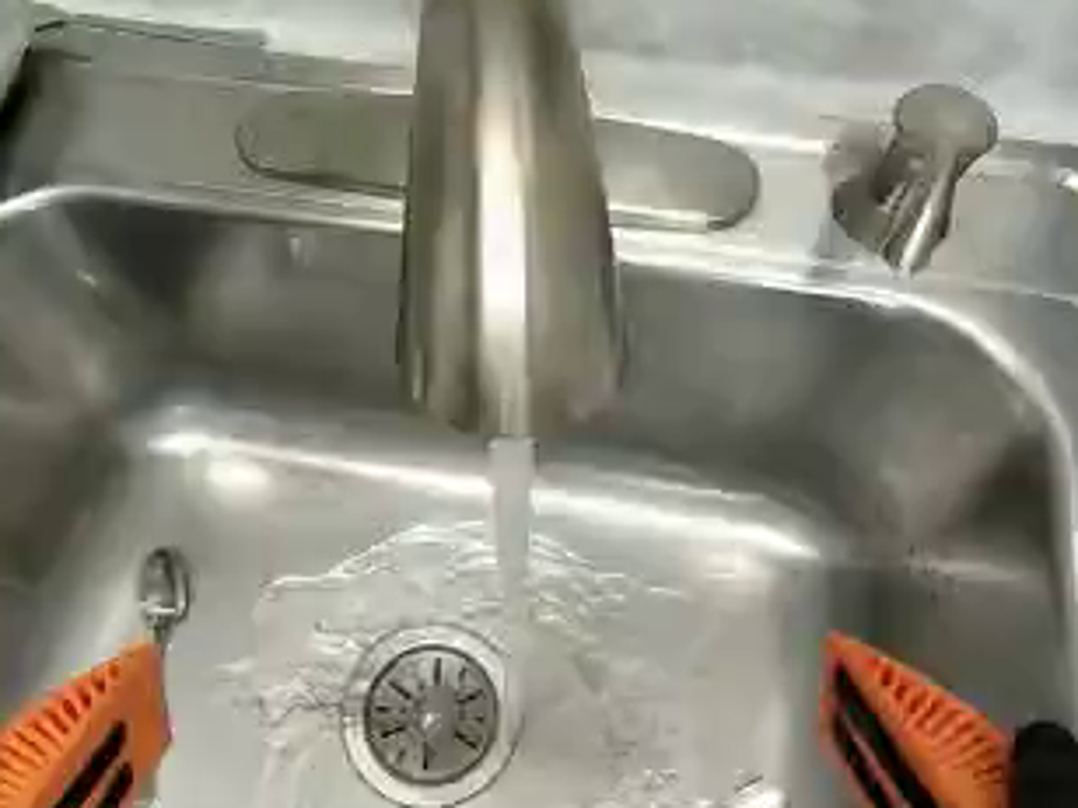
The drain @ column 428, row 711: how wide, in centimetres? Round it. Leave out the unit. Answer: 10
